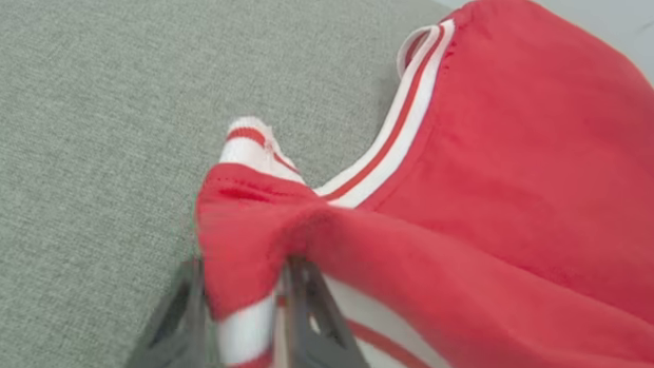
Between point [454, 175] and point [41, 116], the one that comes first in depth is point [41, 116].
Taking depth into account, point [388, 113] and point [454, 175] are 4.1 cm apart.
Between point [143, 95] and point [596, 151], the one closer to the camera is point [143, 95].
